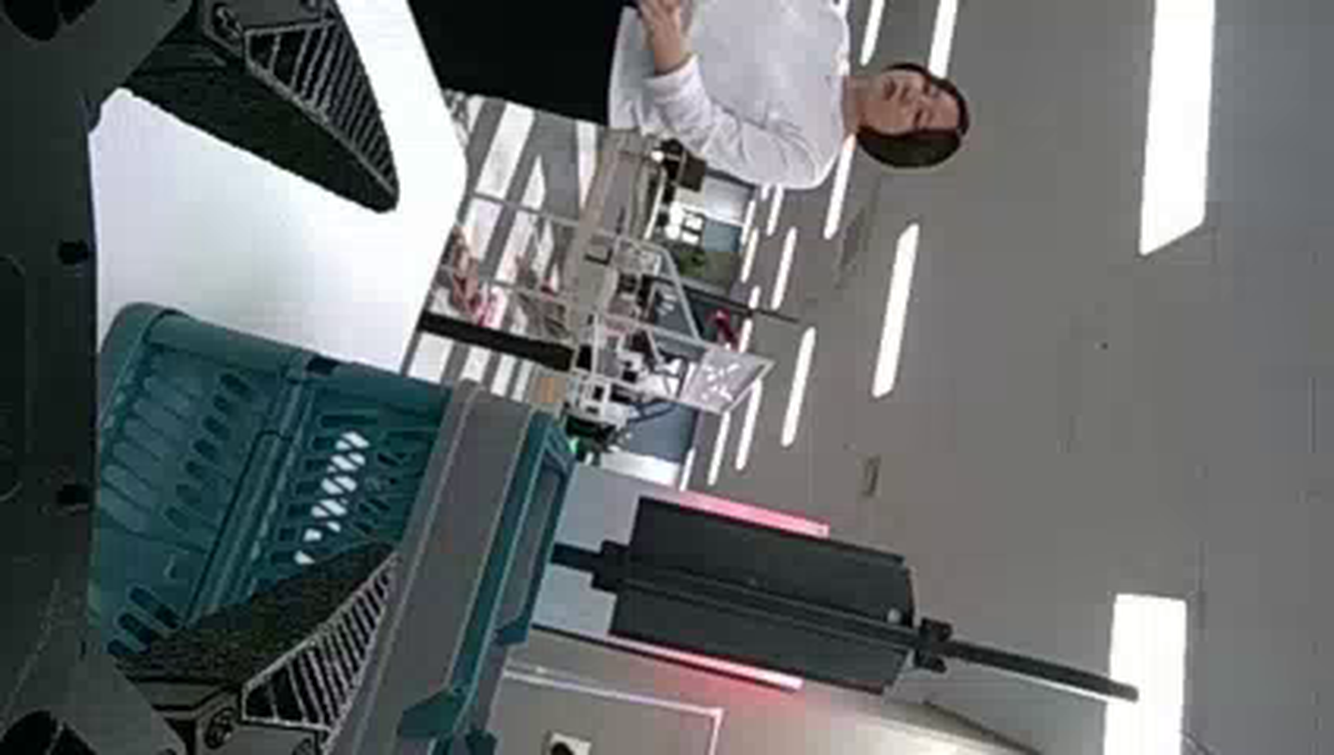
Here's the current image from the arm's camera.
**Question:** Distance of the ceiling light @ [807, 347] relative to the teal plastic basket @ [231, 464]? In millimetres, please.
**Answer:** 6575 mm.

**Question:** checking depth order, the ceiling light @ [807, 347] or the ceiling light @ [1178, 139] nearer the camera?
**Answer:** The ceiling light @ [1178, 139].

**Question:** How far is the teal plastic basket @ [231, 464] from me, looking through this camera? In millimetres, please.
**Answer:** 368 mm.

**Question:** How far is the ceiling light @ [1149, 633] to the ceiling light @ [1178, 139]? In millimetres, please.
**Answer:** 1686 mm.

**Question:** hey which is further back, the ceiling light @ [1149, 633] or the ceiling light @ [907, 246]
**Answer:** The ceiling light @ [907, 246].

